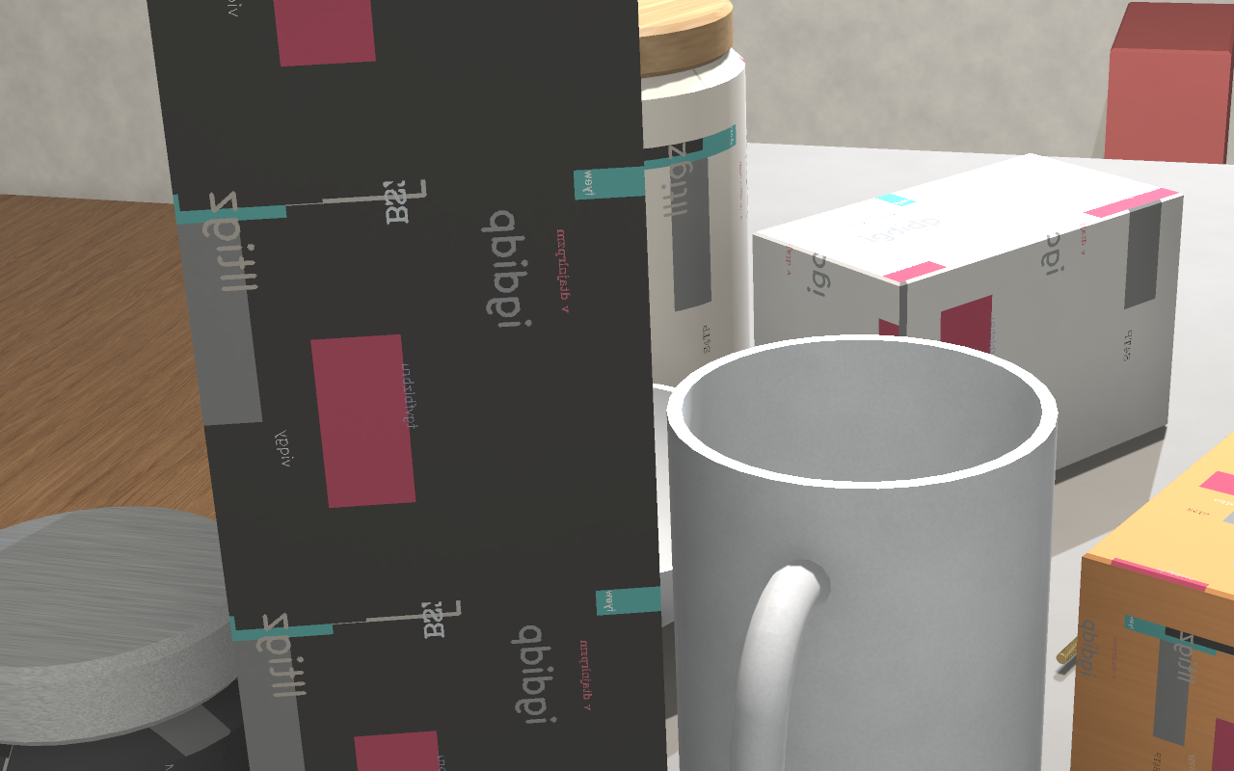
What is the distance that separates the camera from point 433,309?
240 millimetres

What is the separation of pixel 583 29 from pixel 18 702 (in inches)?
6.34

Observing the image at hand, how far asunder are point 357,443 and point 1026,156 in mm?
453

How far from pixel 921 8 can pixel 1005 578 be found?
283.3 centimetres

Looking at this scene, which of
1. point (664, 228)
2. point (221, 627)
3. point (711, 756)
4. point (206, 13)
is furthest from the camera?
point (664, 228)

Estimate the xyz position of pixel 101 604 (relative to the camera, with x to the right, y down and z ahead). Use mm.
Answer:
(-88, 38, 339)

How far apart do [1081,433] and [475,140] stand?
42.1cm

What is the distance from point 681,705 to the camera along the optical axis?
42.1cm

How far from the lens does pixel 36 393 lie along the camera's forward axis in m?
2.833

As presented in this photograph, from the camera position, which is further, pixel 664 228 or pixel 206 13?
pixel 664 228

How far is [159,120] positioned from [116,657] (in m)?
3.411

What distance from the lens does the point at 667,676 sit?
1.687ft

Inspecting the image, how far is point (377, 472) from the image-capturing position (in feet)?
0.813

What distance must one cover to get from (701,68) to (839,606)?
10.14 inches

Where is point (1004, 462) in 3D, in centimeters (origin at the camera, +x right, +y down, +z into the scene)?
(7.3, 1.4, 37.4)

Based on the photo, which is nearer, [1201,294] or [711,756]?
[711,756]

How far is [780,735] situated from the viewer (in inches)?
13.91

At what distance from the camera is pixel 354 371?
24.2cm

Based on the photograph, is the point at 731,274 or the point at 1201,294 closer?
the point at 731,274

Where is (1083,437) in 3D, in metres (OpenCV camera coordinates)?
(0.146, 0.016, 0.620)

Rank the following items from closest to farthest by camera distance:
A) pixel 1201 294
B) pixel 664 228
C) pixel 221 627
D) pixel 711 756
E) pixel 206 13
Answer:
pixel 206 13
pixel 221 627
pixel 711 756
pixel 664 228
pixel 1201 294

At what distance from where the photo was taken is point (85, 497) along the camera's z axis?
250.3 cm

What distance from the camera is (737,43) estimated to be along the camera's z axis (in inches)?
127.02
